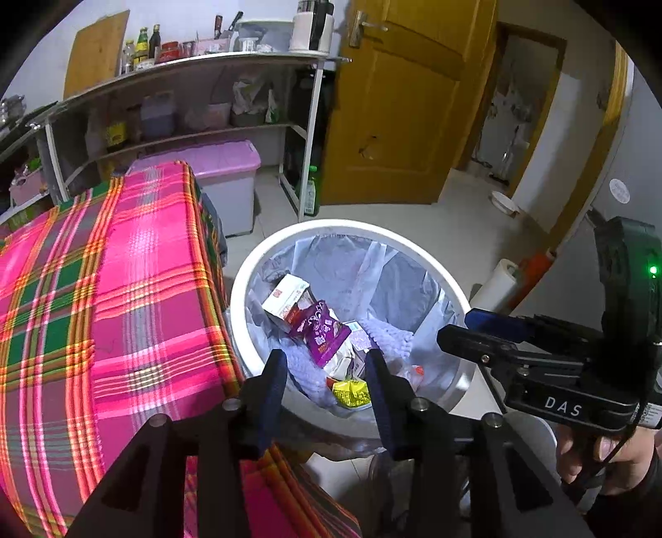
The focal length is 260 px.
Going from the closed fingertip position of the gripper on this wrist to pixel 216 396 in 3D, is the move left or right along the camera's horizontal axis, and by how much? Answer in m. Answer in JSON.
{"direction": "left", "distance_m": 0.064}

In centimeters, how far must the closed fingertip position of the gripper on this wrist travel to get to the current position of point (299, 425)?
6.6

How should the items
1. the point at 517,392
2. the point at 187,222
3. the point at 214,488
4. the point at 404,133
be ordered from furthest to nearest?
the point at 404,133
the point at 187,222
the point at 517,392
the point at 214,488

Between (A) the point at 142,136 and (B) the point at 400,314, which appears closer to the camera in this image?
(B) the point at 400,314

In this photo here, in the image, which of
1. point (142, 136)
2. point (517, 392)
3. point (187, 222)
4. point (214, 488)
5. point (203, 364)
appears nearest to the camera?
point (214, 488)

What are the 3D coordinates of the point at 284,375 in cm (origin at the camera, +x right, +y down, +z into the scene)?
(-2.0, 3.9, 11.0)

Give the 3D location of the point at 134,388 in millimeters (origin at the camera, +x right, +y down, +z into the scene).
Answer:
(-120, 61, 115)

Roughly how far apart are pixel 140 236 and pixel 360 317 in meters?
0.306

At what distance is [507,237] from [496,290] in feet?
3.421

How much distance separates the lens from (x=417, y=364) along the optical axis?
277mm

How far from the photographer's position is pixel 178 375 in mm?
130

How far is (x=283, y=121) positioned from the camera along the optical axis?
97.4cm

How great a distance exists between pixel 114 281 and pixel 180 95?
1124mm

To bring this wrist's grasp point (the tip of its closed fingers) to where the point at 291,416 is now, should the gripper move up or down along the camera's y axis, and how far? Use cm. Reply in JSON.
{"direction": "down", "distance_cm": 5.1}

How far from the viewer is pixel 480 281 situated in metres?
1.062

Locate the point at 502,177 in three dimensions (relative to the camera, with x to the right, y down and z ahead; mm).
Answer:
(2332, -1492, 2564)

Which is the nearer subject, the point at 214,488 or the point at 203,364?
the point at 214,488

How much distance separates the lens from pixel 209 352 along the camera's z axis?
14.4cm

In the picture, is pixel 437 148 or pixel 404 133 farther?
pixel 437 148

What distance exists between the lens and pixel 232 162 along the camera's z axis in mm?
763

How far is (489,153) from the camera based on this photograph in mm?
2291

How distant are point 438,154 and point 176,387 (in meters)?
1.535

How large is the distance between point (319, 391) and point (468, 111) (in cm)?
156.2

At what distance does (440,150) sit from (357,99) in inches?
24.22

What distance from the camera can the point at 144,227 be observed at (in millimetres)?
211

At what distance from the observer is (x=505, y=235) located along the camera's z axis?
1.471 m

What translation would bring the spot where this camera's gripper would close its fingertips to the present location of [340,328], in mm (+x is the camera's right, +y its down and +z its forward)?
(14, 10, 161)
